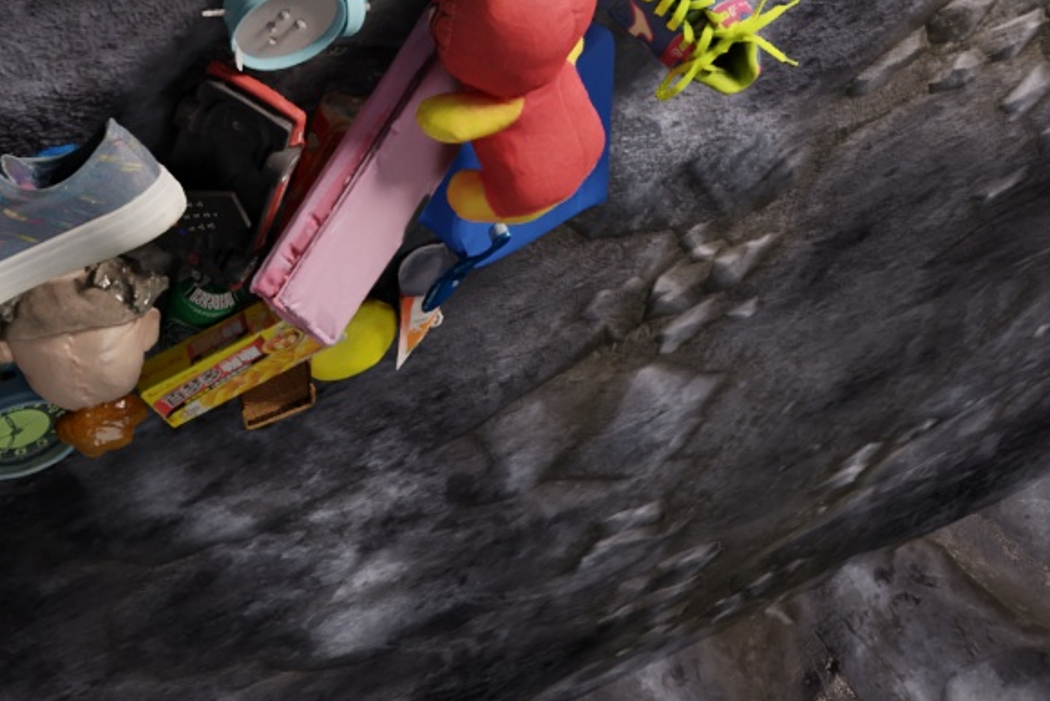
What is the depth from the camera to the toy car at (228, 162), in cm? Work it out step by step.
Edges: (258, 79), (186, 270)
True size across the view ≈ 13.5 cm
Size in pixels = √((258 - 186)² + (270 - 79)²) = 204 px
Focal length ≈ 1660 px
Depth = focal length · true size / size in pixels = 1660 · 13.5 / 204 = 109.9 cm
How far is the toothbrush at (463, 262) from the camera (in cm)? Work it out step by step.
Edges: (422, 304), (511, 235)
True size across the view ≈ 8.6 cm
Size in pixels = √((511 - 422)² + (304 - 235)²) = 113 px
Depth = focal length · true size / size in pixels = 1660 · 8.6 / 113 = 126.3 cm
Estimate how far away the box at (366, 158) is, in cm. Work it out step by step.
Edges: (428, 9), (252, 291)
True size across the view ≈ 22.1 cm
Size in pixels = √((428 - 252)² + (291 - 9)²) = 332 px
Depth = focal length · true size / size in pixels = 1660 · 22.1 / 332 = 110.5 cm
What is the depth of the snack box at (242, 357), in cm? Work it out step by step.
Edges: (145, 404), (296, 328)
True size across the view ≈ 12.6 cm
Size in pixels = √((296 - 145)² + (404 - 328)²) = 169 px
Depth = focal length · true size / size in pixels = 1660 · 12.6 / 169 = 123.8 cm
